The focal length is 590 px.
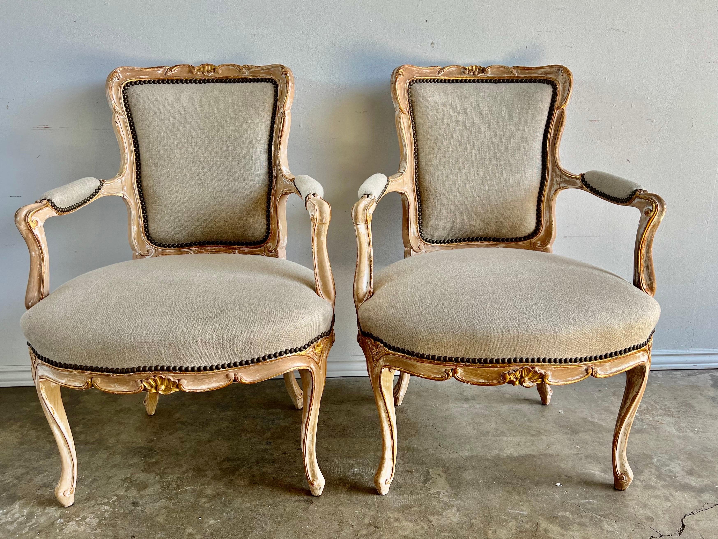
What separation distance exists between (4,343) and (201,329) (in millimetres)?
1263

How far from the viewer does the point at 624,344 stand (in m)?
1.28

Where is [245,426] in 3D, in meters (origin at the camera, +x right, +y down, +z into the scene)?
(-0.35, 0.48, 1.82)

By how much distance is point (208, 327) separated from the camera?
4.05 feet

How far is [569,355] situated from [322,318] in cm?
54

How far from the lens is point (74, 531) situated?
1373 mm

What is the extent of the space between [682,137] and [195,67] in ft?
5.17

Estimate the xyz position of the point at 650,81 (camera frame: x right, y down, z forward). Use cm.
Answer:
(94, -61, 191)

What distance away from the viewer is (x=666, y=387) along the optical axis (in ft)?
6.69

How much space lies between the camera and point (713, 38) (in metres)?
1.87

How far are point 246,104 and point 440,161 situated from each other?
23.1 inches

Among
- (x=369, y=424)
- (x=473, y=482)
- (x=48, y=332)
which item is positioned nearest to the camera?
(x=48, y=332)

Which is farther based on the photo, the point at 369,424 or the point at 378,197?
the point at 369,424

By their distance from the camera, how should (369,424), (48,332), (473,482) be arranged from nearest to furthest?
(48,332) → (473,482) → (369,424)

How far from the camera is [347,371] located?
2153mm

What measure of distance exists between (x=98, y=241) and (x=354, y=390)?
3.30 feet

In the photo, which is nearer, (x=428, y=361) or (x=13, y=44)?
(x=428, y=361)

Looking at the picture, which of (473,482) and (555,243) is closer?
(473,482)

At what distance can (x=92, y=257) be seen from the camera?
6.62 feet

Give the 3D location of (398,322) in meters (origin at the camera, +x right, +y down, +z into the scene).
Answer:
(0.09, 0.12, 1.29)

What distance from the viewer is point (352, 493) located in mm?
1493

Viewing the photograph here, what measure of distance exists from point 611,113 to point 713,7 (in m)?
0.43

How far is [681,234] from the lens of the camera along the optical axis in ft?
6.74
